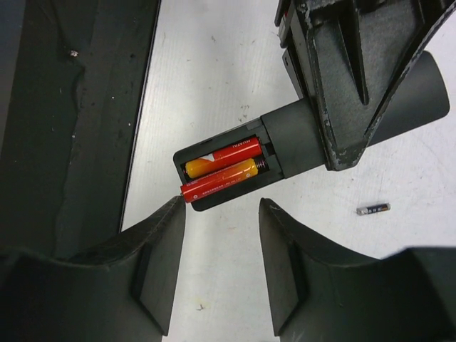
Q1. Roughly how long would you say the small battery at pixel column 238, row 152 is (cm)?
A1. roughly 4.4 cm

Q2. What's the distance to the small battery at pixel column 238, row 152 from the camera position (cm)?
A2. roughly 15.1 cm

